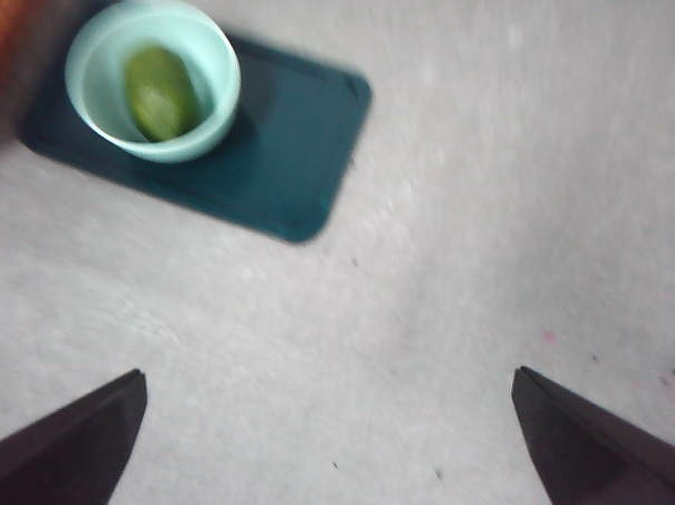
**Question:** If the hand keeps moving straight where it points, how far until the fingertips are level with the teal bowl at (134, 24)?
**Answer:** The remaining forward travel before the fingers are even with the teal bowl at (134, 24) is 12.5 inches.

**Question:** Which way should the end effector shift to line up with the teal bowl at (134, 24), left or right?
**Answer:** Relative to my fingers, the teal bowl at (134, 24) is on my left.

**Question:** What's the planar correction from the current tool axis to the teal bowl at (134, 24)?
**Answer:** Aligning the claw with the teal bowl at (134, 24) in the gripper's own frame takes 5.8 inches to the left and 4.1 inches up.

